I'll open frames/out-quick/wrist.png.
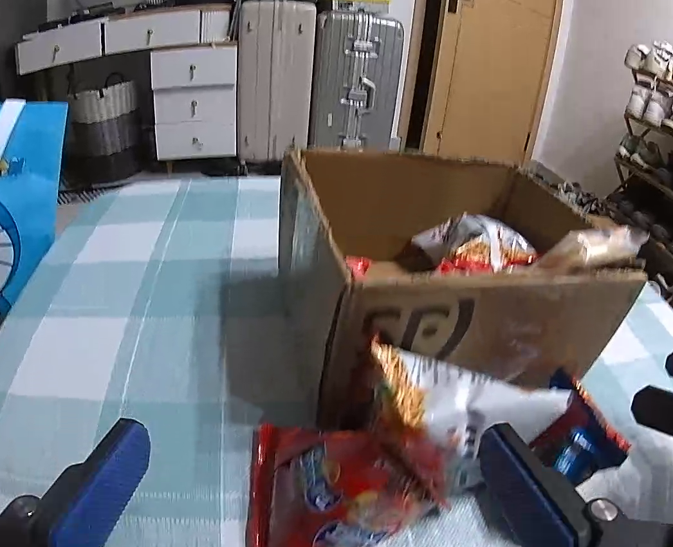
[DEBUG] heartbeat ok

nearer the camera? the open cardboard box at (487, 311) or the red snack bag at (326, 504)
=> the red snack bag
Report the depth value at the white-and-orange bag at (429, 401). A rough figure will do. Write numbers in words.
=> fifteen centimetres
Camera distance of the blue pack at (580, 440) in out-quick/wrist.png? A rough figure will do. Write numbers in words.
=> sixteen centimetres
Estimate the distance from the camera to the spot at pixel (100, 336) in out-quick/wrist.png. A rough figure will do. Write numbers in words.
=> twenty-five centimetres
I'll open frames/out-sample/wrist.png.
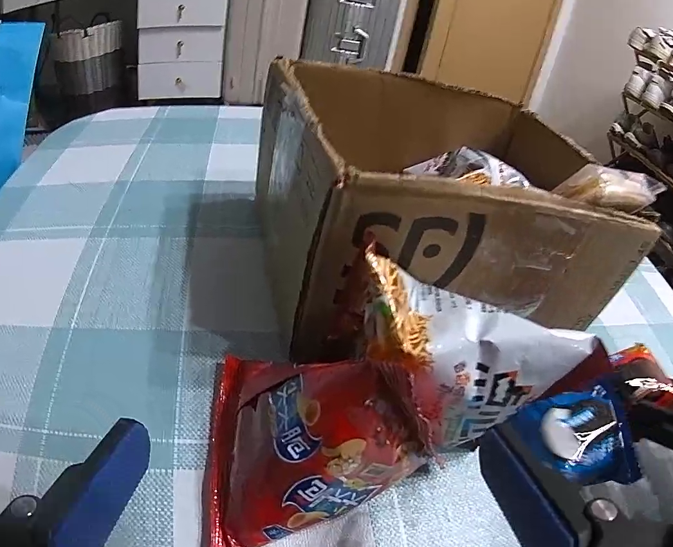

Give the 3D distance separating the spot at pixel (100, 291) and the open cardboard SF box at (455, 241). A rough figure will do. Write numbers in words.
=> nineteen centimetres
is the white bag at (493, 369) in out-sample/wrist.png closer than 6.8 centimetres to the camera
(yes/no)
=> no
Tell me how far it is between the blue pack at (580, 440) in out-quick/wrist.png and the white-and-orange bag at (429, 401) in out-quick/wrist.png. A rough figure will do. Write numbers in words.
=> nine centimetres
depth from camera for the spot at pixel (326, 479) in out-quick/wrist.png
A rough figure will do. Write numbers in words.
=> fourteen centimetres
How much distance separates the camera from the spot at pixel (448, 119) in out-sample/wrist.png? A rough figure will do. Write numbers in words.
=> twenty-eight centimetres
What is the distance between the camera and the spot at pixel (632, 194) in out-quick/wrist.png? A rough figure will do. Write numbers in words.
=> one hundred fifty-four centimetres
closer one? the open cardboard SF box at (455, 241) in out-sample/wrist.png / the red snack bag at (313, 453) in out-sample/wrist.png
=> the red snack bag
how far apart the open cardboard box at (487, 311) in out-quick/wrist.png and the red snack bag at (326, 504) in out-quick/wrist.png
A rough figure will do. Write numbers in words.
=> eleven centimetres
